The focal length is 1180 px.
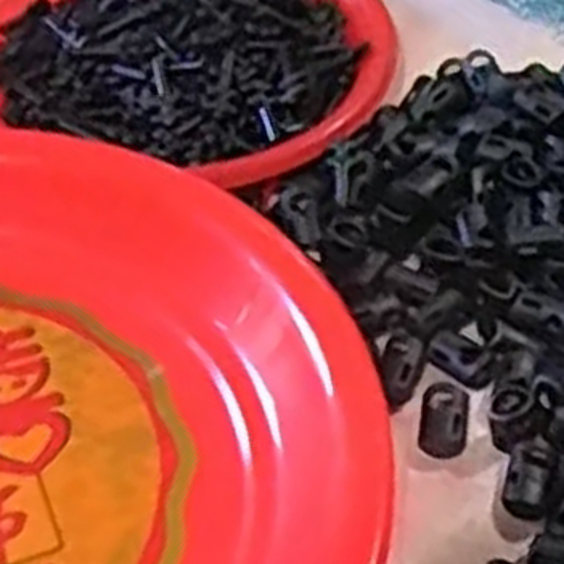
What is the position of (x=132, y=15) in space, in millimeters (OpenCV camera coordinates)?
(-56, -101, 453)

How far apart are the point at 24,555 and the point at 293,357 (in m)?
0.09

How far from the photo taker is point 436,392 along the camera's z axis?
13.59 inches

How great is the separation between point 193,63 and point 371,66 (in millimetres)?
66

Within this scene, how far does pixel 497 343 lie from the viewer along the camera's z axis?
1.159ft

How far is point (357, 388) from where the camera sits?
0.33 m

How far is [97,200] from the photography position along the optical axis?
38.8 centimetres

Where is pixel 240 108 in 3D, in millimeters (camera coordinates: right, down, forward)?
(-15, -62, 426)

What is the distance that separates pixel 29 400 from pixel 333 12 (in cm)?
20.6

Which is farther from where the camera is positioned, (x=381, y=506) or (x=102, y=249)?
(x=102, y=249)

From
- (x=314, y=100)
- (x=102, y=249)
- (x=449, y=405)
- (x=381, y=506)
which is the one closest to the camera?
(x=381, y=506)

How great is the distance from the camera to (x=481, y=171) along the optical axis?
0.39 m

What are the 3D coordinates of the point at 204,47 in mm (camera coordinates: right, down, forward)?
(-28, -87, 439)

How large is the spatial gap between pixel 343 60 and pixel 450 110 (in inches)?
1.88

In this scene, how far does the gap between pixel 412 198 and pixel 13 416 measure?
14.3 cm

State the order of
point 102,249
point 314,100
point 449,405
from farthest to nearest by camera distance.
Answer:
point 314,100 → point 102,249 → point 449,405

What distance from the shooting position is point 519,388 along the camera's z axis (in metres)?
0.34

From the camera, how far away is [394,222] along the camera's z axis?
38.9 cm

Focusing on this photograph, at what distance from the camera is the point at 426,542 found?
1.052 feet

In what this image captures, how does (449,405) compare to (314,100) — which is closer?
(449,405)

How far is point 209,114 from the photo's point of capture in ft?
1.39

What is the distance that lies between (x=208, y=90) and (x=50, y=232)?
0.269ft

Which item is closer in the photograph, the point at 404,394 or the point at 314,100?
the point at 404,394
